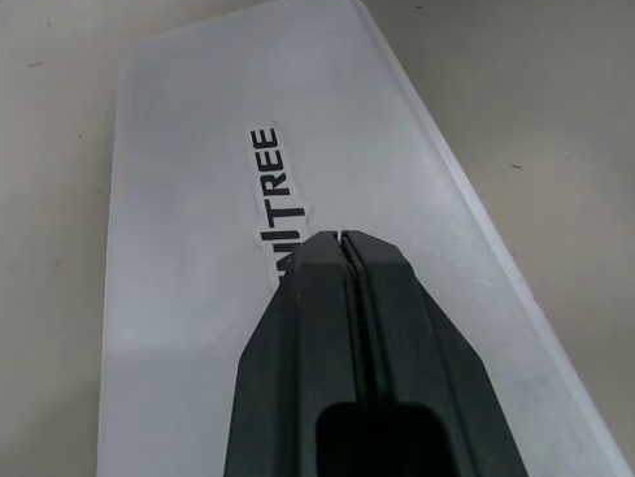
which is nearer, the surface at column 407, row 167 or the surface at column 277, row 50 -> The surface at column 407, row 167.
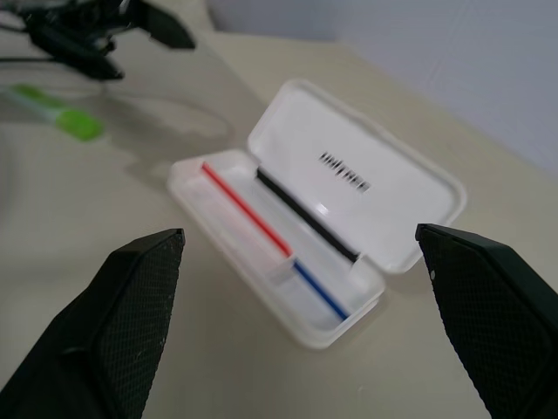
which is nearer, the surface at column 336, row 304 or the surface at column 140, row 271 -> The surface at column 140, row 271.
